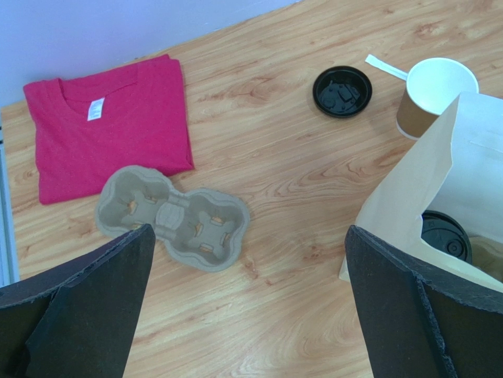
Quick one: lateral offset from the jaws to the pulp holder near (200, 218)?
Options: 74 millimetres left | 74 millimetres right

74 millimetres left

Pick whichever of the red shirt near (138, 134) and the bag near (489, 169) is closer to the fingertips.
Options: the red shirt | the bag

the bag

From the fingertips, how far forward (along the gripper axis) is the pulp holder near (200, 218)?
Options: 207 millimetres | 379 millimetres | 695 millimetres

207 millimetres

